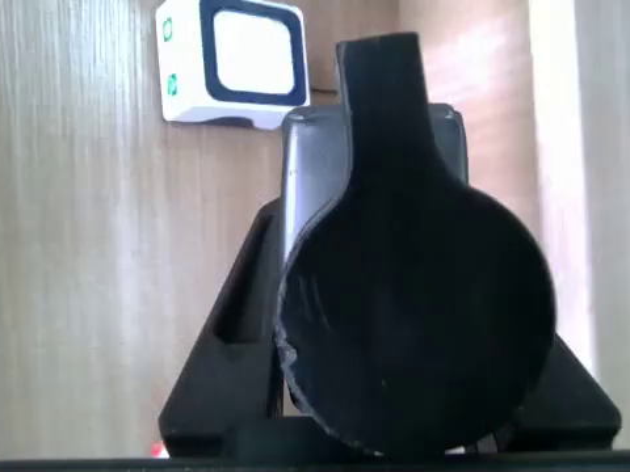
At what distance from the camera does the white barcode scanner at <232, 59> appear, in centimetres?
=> 33.2 cm
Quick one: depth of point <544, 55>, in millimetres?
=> 258 mm
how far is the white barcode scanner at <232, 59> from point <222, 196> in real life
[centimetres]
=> 11.7 cm
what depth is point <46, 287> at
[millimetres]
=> 306 mm
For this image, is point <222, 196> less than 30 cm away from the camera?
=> no
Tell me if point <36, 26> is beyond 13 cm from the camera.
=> yes
